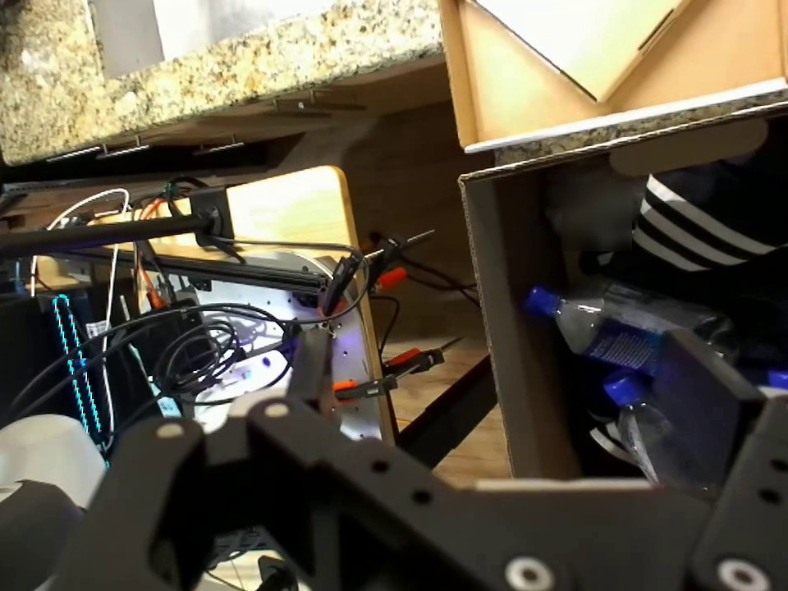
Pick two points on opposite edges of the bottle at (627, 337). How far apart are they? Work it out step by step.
True size ~ 7.0 cm
Endpoints: (620, 364), (641, 289)
Size in the image = sqrt((641 - 620)**2 + (364 - 289)**2) = 78 px
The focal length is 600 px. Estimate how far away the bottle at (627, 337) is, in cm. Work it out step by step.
Distance from the camera = focal length * true size / size in the image = 600 * 7.0 / 78 = 53.8 cm
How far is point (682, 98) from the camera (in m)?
0.60
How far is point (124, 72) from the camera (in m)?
1.06
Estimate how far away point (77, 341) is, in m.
0.98
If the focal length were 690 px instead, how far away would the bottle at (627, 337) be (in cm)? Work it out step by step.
Distance from the camera = focal length * true size / size in the image = 690 * 7.0 / 78 = 61.9 cm
